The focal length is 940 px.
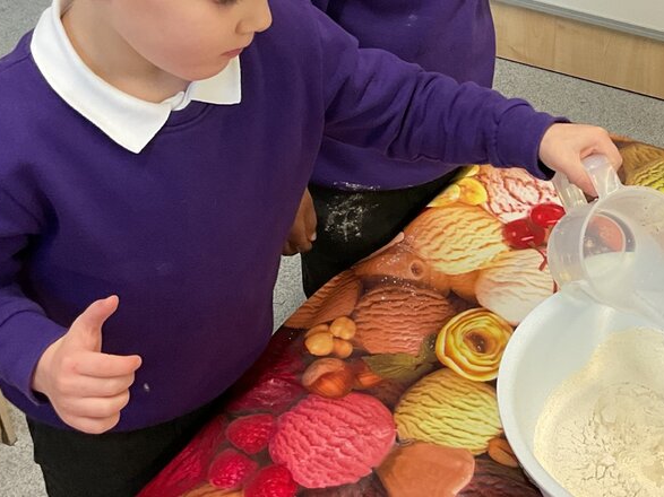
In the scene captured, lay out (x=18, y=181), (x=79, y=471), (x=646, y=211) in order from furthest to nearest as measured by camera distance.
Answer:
(x=79, y=471), (x=646, y=211), (x=18, y=181)

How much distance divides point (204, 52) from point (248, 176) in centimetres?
12

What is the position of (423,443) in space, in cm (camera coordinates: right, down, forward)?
(6, 12, 59)

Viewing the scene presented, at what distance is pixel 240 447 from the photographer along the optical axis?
1.95 ft

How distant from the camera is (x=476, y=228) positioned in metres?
0.76

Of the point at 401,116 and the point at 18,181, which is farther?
the point at 401,116

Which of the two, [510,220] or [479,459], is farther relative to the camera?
[510,220]

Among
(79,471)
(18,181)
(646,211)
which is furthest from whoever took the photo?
(79,471)

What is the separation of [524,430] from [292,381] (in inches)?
6.4

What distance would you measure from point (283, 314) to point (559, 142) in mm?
830

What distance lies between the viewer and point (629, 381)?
638mm

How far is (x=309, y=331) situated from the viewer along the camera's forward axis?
68cm

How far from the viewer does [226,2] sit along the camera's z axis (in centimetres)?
49

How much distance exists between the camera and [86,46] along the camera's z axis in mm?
537

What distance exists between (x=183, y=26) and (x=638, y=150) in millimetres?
491

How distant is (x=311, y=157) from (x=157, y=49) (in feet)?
0.63

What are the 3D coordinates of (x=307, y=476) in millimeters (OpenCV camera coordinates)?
(-15, 139, 569)

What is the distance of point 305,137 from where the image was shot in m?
0.65

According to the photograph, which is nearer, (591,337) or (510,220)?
(591,337)

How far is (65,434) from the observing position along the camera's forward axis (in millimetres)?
696

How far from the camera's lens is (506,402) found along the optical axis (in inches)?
22.2

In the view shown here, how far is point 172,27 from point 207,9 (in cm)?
2

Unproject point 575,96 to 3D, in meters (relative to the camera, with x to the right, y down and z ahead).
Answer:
(0.49, -0.31, 1.89)
